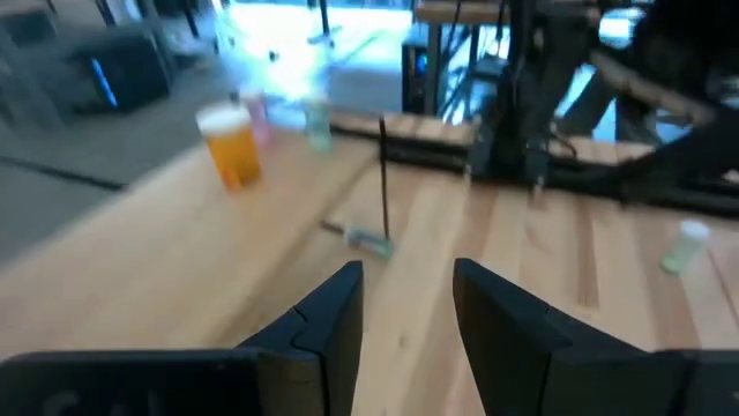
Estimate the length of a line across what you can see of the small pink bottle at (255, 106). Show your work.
Physical span ≈ 6.4 cm
Edges: (249, 87), (268, 143)
Span in pixels = √((268 - 249)² + (143 - 87)²) = 59 px
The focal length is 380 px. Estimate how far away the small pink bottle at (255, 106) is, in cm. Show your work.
Distance from the camera = focal length · physical span / span in pixels = 380 · 6.4 / 59 = 41.2 cm
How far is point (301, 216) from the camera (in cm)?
32.4
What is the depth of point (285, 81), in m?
3.162
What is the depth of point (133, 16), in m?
3.089
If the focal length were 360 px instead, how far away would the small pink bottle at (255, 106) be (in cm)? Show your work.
Distance from the camera = focal length · physical span / span in pixels = 360 · 6.4 / 59 = 39.1 cm
